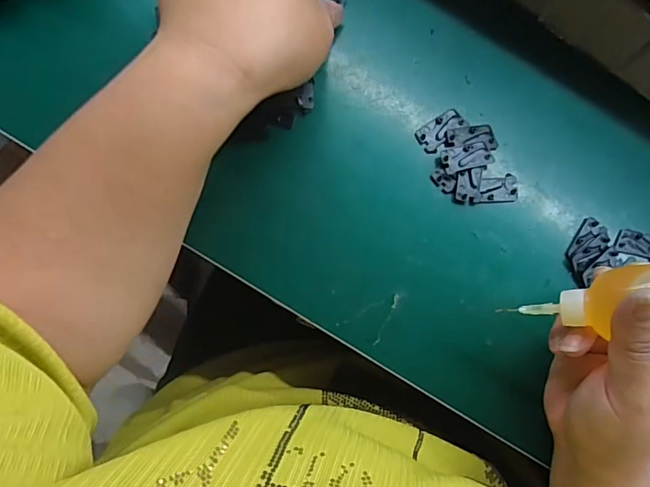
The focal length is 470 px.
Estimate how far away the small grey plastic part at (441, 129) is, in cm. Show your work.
Edge pixels: (420, 145), (459, 113)
Physical span ≈ 3.4 cm
Span in the image = √((459 - 420)² + (145 - 113)²) = 50 px
Distance = focal length × physical span / span in the image = 470 × 3.4 / 50 = 32.0 cm
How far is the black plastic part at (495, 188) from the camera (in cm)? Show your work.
Edge pixels: (473, 198), (517, 196)
Physical span ≈ 3.1 cm
Span in the image = √((517 - 473)² + (198 - 196)²) = 44 px
Distance = focal length × physical span / span in the image = 470 × 3.1 / 44 = 33.1 cm
